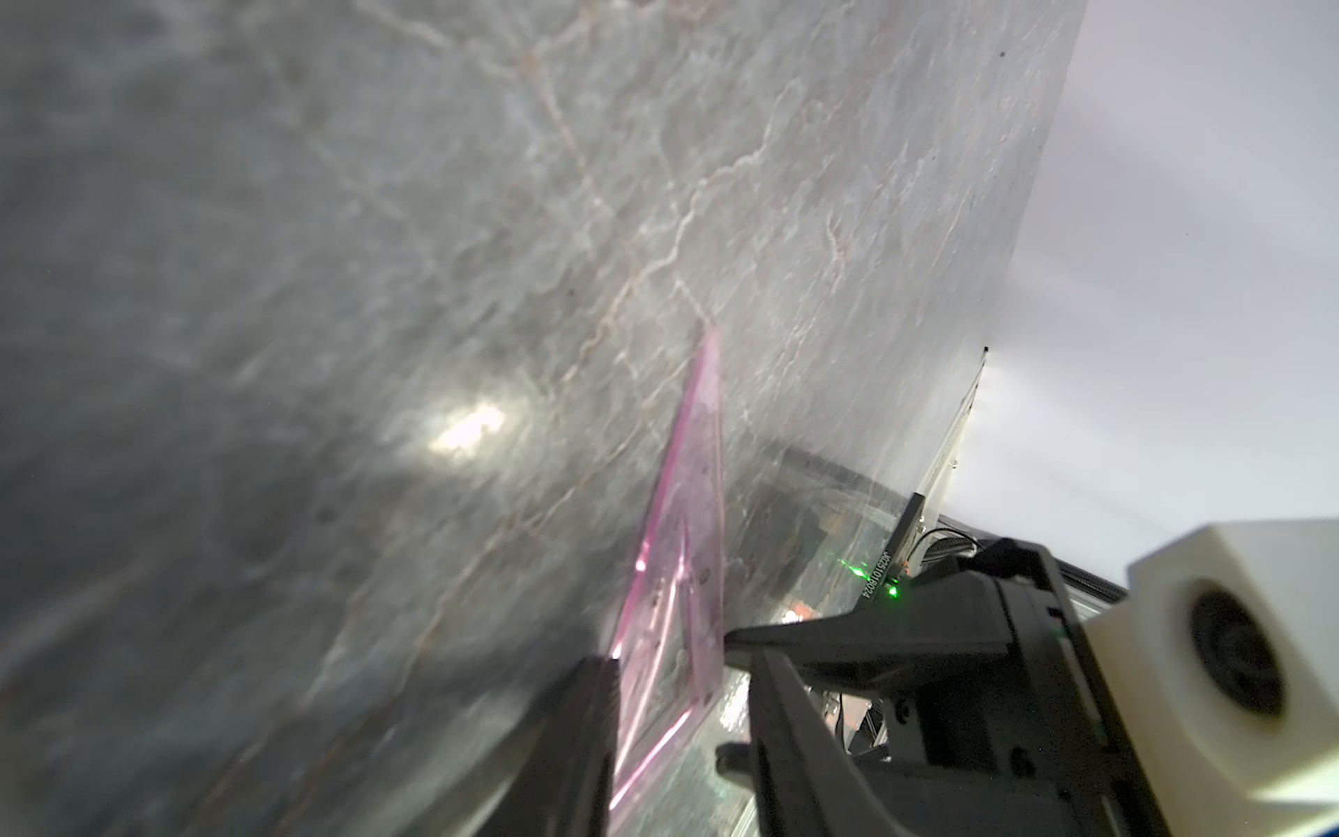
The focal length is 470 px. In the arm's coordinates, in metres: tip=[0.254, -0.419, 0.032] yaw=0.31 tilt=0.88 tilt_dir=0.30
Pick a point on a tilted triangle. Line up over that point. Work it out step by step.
Tilted triangle: pixel (689, 522)
Spot straight below the gripper: (628, 641)
Offset right in the picture ≈ 0.021 m
Offset up in the picture ≈ 0.019 m
Picture right, in the arm's axes = (cos(yaw), sin(yaw)) = (cos(0.31), sin(0.31)) = (0.952, 0.305)
Picture up, in the arm's axes = (-sin(yaw), cos(yaw)) = (-0.305, 0.952)
Move = offset right * picture right + offset up * picture up = 0.021 * (0.952, 0.305) + 0.019 * (-0.305, 0.952) = (0.014, 0.024) m
New position = tip + move = (0.254, -0.419) + (0.014, 0.024) = (0.268, -0.395) m
Distance to move = sqrt(0.014^2 + 0.024^2) = 0.028 m
Lined up to begin with (within 0.02 m)? 0.028 >= 0.02, so no
